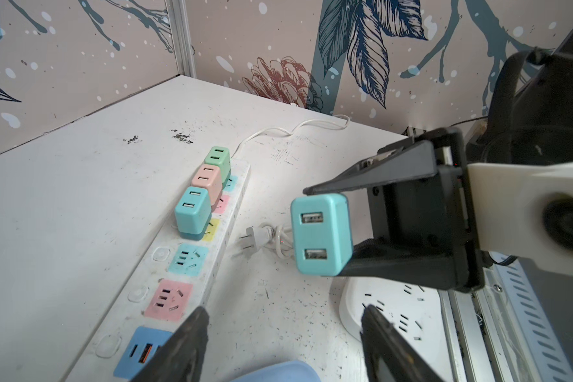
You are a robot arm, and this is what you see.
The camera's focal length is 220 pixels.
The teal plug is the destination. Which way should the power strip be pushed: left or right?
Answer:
Right
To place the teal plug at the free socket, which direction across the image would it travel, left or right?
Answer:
Left
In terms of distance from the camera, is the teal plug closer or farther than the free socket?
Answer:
Closer
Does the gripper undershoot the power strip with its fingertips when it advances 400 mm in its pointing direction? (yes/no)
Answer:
No
